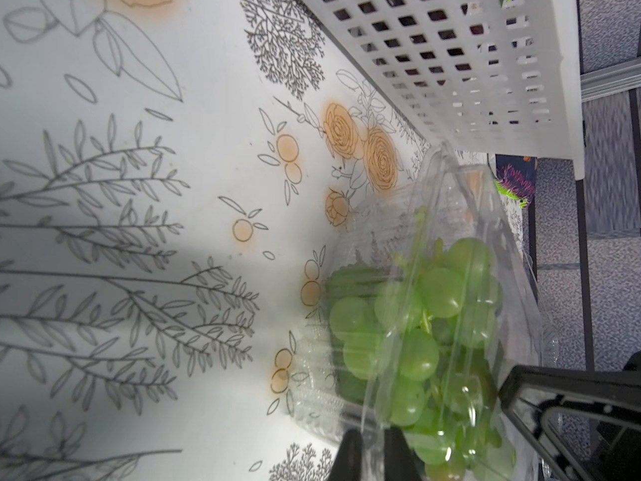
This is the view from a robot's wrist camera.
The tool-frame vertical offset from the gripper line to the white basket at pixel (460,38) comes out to 9.9 cm up.
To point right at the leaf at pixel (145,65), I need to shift 6.7 cm left and 8.9 cm up.
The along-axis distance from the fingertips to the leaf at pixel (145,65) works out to 5.2 cm.
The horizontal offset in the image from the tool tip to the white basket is 3.9 cm right.
